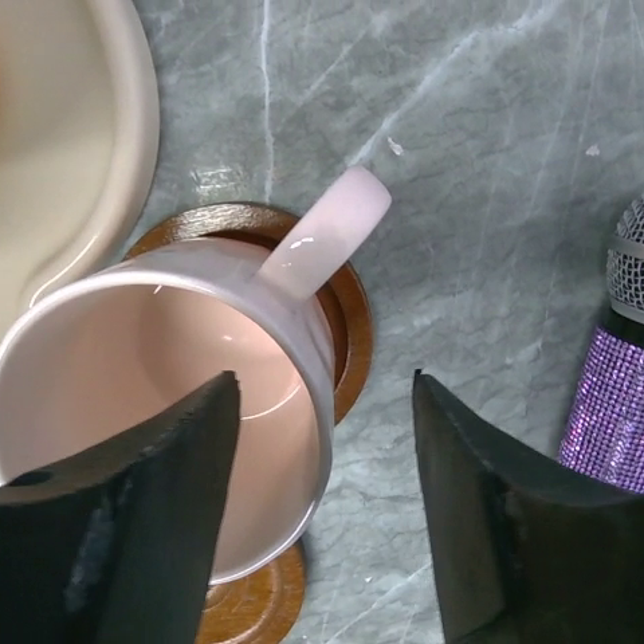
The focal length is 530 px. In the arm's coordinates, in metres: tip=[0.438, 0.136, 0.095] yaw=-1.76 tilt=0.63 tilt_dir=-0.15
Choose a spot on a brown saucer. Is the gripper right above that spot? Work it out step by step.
Brown saucer: at (354, 315)
Where the gripper would land: (325, 384)
Error right in the picture: about 0.006 m
Error up in the picture: about 0.004 m
Picture right, in the arm's axes = (cos(yaw), sin(yaw)) = (cos(-1.76), sin(-1.76)) = (-0.188, -0.982)
Picture up, in the arm's axes = (-sin(yaw), cos(yaw)) = (0.982, -0.188)
Move = error right * picture right + error up * picture up = 0.006 * (-0.188, -0.982) + 0.004 * (0.982, -0.188) = (0.003, -0.007) m
New position = tip + move = (0.438, 0.136) + (0.003, -0.007) = (0.441, 0.129) m
Length of the move = sqrt(0.003^2 + (-0.007)^2) = 0.008 m
Lined up (within 0.02 m)? 0.008 < 0.02, so yes
